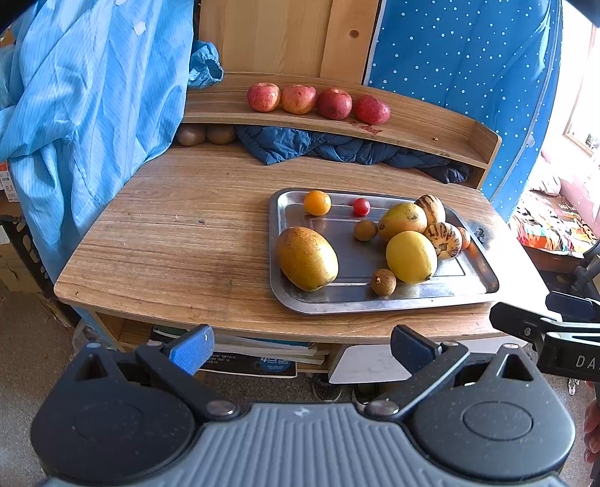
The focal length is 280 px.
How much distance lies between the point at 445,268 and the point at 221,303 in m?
0.282

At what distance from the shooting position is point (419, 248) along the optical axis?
0.282 metres

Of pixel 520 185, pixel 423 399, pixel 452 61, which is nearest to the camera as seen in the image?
pixel 423 399

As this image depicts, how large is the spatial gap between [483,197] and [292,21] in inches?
21.95

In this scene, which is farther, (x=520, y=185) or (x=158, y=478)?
(x=520, y=185)

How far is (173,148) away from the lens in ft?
1.562

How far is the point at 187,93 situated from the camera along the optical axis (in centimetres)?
49.1

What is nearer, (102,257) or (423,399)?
(423,399)

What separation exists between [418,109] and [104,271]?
0.649m

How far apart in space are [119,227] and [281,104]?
38.9 centimetres

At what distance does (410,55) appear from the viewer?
0.428 meters

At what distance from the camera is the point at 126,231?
1.009 feet

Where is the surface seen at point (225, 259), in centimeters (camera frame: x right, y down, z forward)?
(-8.4, 0.0, 30.1)

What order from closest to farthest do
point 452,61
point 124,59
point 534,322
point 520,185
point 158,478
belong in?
point 158,478, point 534,322, point 124,59, point 452,61, point 520,185

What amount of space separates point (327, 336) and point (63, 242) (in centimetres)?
43.2

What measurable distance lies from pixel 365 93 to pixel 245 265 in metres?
0.452

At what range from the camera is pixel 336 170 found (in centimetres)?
48.2

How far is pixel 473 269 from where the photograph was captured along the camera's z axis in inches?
13.52

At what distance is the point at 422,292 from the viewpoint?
0.302 metres

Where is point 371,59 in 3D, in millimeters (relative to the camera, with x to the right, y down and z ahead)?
(144, -416, 456)

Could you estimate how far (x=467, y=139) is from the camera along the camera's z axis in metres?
0.552

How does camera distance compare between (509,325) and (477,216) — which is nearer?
(509,325)

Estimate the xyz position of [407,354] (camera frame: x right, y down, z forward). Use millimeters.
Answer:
(48, 43, 114)
